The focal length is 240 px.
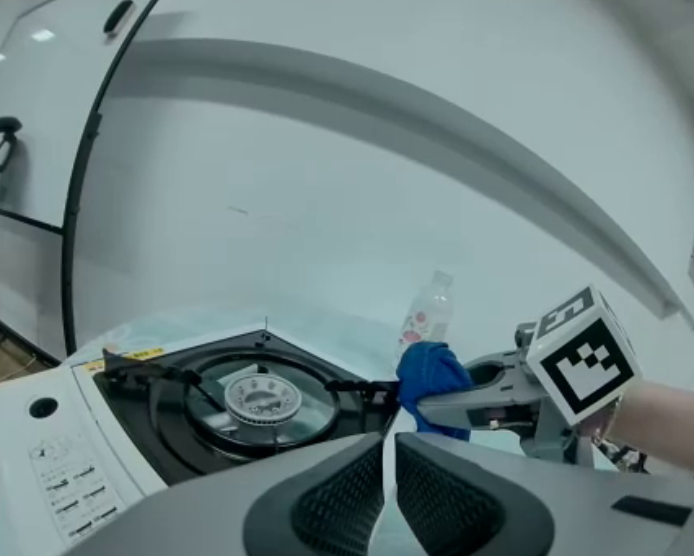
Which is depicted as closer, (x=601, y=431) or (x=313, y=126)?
(x=601, y=431)

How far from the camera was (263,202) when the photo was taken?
2.640 feet

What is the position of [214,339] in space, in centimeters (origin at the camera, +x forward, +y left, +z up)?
(26.5, 15.4, -6.7)

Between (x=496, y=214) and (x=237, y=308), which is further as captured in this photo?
(x=496, y=214)

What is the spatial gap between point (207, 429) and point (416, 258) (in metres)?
0.79

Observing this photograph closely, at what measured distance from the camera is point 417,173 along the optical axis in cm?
79.3

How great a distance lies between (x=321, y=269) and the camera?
2.741ft

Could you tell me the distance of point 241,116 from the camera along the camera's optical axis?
75.9 cm

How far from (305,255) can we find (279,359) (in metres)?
0.60

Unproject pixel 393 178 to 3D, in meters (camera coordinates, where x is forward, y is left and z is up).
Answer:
(0.796, -0.147, 0.334)

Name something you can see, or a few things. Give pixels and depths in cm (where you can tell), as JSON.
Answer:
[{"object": "stove", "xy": [124, 423]}, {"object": "cloth", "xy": [432, 377], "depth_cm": 21.7}]

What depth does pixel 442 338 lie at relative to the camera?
0.43m

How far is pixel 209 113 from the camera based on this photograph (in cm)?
75.2

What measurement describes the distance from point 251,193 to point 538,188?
1.06 m

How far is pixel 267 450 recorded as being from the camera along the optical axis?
0.14 metres

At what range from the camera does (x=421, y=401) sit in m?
0.21

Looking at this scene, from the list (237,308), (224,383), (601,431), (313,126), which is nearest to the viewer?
(601,431)

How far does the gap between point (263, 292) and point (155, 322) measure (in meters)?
0.43
